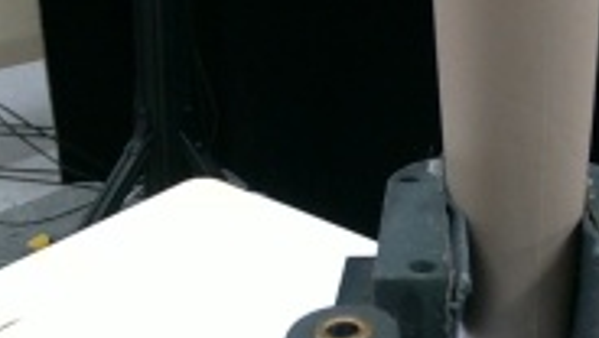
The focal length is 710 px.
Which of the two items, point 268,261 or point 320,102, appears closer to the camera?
point 268,261

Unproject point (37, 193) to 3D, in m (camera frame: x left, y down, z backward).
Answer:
(0.604, 0.058, -1.830)

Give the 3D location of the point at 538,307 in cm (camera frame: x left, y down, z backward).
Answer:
(-3.1, 1.8, -8.8)

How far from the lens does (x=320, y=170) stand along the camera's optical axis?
1.43m

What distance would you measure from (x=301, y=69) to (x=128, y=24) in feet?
1.14

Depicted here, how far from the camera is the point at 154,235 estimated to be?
603 millimetres

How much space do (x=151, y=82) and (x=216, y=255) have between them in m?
0.94

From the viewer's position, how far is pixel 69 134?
1.56m

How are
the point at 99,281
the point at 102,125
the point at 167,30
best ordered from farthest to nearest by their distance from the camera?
1. the point at 102,125
2. the point at 167,30
3. the point at 99,281

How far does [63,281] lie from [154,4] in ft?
2.97

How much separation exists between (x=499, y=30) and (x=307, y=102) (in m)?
1.32

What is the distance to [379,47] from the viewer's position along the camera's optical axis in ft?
4.13

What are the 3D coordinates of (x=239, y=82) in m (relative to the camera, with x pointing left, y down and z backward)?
(0.113, -0.174, -1.476)

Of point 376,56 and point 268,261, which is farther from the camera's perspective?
point 376,56

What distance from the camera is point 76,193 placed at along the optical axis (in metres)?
1.81

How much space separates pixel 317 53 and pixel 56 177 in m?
0.86

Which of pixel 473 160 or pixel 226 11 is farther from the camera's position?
pixel 226 11

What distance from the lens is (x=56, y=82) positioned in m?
1.49

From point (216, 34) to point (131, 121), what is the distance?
26.9 centimetres

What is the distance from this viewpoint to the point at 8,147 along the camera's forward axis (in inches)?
79.47

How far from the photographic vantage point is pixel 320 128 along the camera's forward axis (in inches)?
55.00

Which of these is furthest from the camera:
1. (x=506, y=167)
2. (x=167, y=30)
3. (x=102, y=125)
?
(x=102, y=125)

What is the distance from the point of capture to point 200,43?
149.3 cm
